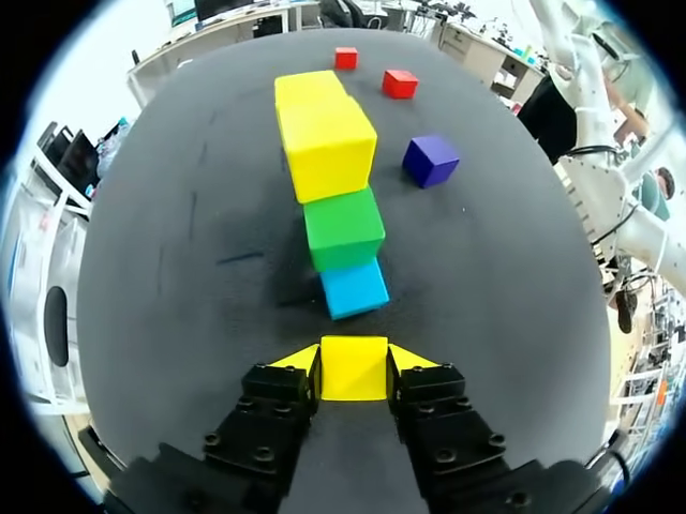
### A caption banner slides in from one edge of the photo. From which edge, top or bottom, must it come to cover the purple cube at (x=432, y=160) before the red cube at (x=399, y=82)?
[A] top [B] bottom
B

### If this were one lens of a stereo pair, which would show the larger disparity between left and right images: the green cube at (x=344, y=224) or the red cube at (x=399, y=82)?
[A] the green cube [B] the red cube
A

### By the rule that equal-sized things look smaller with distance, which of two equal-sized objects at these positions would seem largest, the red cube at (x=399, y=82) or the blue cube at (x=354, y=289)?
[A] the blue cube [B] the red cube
A

